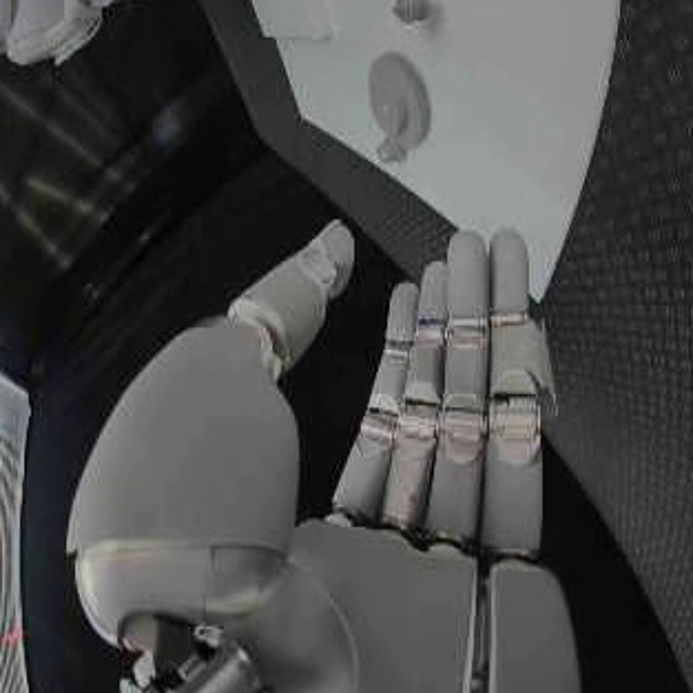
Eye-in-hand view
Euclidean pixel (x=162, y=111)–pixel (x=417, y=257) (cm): 158.0
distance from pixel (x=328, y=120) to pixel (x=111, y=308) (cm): 135.4
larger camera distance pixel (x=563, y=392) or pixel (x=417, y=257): pixel (x=417, y=257)
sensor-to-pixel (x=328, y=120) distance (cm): 32.1
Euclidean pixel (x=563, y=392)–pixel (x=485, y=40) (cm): 21.4
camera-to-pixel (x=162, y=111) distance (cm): 119.6
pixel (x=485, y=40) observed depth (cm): 11.8
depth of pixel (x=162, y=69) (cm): 106.6
